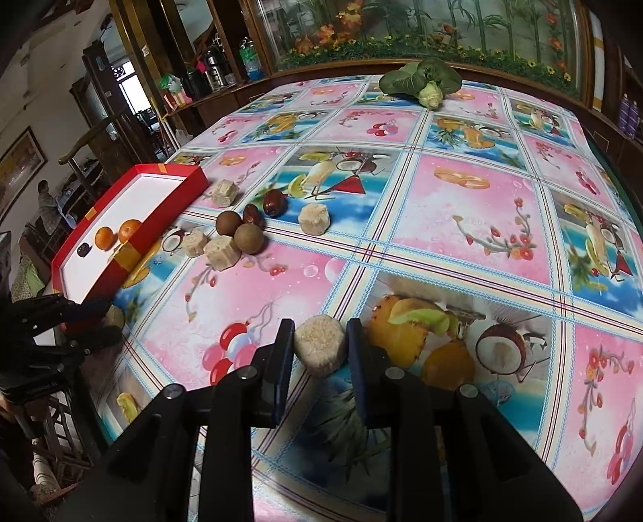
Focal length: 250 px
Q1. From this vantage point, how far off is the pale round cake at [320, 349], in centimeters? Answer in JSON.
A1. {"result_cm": 10.1}

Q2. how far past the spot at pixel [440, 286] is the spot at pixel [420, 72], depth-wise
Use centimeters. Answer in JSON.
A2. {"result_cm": 14.9}

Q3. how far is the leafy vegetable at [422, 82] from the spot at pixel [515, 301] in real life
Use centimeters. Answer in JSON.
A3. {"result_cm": 35.2}

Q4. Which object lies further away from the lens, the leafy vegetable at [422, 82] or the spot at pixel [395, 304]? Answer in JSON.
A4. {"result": "leafy vegetable at [422, 82]"}

